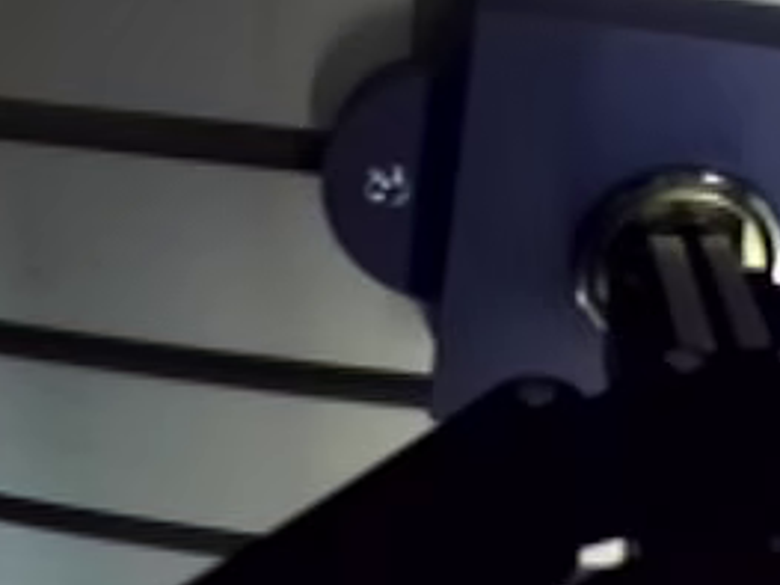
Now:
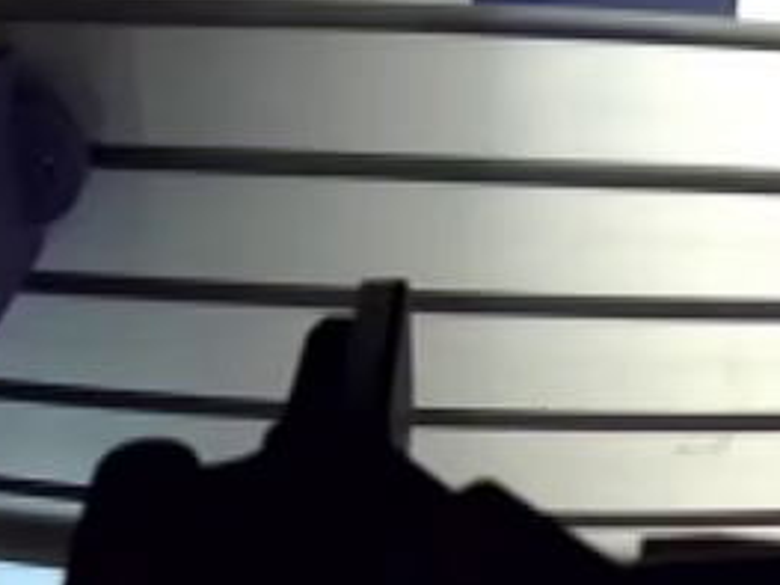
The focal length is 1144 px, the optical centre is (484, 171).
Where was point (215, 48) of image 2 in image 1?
[59, 390]
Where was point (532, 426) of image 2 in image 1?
out of view
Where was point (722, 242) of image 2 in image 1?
out of view
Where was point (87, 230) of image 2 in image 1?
out of view
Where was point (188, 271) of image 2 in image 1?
out of view
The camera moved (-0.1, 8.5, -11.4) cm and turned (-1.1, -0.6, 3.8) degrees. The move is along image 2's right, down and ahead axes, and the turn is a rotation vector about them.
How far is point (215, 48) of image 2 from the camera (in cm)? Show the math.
Match in image 1: (59, 390)
Lens distortion: too large to triangulate
Estimated depth ≈ 34.3 cm
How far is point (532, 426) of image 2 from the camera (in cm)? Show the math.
Match in image 1: out of view, so can't triangulate
Estimated depth ≈ 41.0 cm
